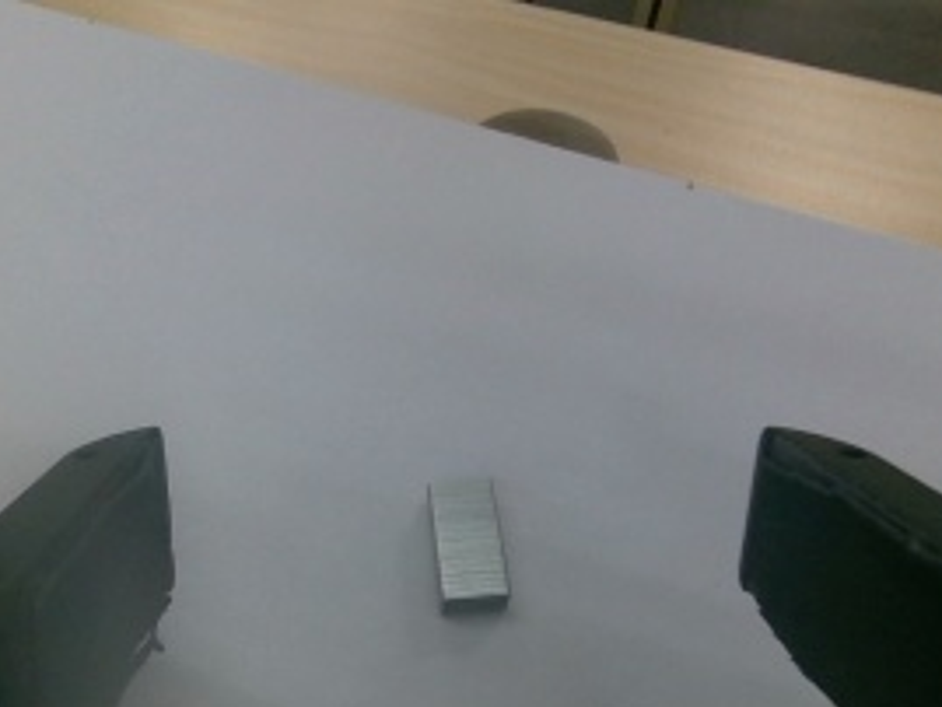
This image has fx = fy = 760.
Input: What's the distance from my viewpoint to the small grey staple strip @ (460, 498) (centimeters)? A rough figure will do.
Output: 15 cm.
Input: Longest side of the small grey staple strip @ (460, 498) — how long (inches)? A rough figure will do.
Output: 1 in.
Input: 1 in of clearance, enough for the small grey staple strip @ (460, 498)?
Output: Yes.
